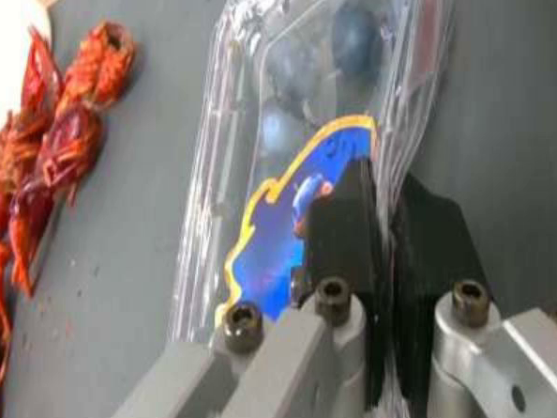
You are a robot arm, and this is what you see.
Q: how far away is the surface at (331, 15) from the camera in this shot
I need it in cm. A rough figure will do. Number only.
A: 16
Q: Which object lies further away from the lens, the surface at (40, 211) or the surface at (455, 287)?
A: surface at (40, 211)
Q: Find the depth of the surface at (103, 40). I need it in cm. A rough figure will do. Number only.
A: 28
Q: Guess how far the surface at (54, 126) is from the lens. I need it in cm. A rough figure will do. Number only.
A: 29
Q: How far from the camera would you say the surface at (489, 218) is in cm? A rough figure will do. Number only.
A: 13
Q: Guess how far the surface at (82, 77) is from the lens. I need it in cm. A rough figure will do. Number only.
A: 29
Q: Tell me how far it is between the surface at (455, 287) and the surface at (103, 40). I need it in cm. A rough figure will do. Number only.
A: 25
